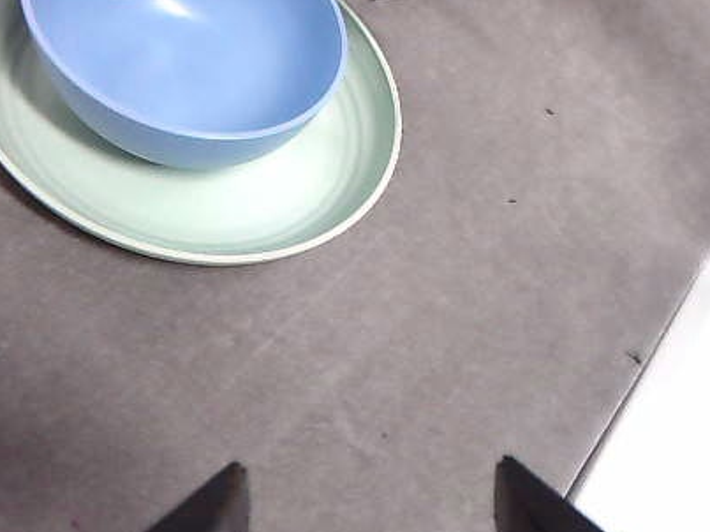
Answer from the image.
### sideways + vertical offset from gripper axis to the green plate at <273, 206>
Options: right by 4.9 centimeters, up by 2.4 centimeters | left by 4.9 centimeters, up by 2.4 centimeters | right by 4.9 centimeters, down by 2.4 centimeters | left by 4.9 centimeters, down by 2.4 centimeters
left by 4.9 centimeters, down by 2.4 centimeters

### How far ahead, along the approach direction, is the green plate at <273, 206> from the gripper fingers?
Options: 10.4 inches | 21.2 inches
10.4 inches

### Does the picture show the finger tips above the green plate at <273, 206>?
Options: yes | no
no

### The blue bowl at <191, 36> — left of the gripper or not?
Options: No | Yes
Yes

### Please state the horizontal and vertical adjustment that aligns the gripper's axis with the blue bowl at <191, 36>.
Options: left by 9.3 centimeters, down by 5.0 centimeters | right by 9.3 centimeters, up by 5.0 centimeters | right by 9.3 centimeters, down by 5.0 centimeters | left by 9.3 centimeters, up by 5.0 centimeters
left by 9.3 centimeters, up by 5.0 centimeters

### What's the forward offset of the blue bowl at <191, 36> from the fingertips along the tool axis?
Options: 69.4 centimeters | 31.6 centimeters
31.6 centimeters

